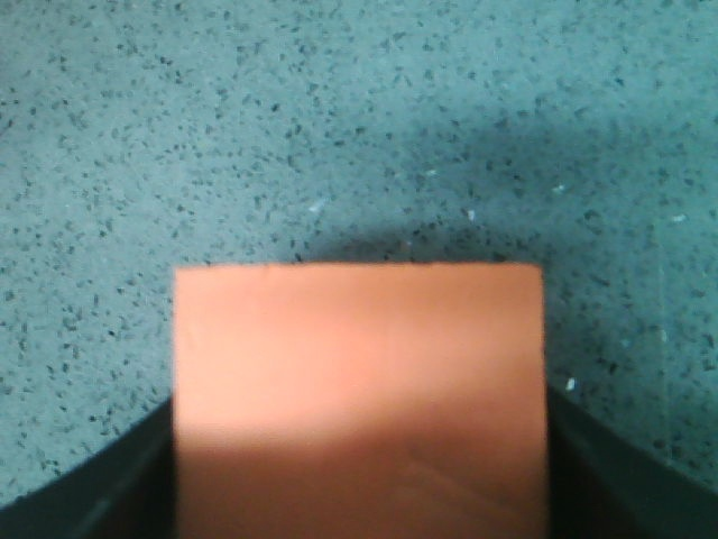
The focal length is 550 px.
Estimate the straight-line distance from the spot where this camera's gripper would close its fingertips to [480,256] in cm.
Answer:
6.0

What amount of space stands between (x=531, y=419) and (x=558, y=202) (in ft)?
0.28

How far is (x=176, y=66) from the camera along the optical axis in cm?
17.2

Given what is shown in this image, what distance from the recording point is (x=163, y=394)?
155 millimetres

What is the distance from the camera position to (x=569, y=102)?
16.1cm

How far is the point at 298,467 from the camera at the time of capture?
88mm

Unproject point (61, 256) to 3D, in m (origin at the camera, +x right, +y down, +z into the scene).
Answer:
(-0.087, 0.000, 0.164)

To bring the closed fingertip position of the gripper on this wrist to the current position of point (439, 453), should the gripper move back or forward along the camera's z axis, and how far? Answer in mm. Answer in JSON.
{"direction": "back", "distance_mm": 29}

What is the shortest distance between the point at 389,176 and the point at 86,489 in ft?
0.36

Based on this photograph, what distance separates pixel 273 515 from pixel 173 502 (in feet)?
0.05

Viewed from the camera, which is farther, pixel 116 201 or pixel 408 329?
pixel 116 201

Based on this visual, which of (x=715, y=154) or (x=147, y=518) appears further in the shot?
(x=715, y=154)

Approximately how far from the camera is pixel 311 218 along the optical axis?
161 mm

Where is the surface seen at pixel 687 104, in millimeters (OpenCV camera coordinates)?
(94, -43, 159)

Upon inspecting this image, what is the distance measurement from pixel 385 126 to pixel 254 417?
10.2cm

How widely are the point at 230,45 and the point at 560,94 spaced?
0.330ft

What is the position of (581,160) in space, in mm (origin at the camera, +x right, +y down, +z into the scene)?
(64, -27, 158)

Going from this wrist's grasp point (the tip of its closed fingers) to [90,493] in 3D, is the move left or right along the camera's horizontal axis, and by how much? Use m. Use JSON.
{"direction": "left", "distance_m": 0.040}

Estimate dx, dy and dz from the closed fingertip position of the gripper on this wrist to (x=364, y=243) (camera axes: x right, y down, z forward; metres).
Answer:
(0.000, -0.036, 0.042)

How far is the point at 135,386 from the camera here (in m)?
0.16

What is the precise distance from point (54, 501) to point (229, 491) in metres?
0.03

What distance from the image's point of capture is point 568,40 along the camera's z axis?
0.540ft

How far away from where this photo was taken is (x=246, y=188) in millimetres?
164

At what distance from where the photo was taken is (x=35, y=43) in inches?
6.97
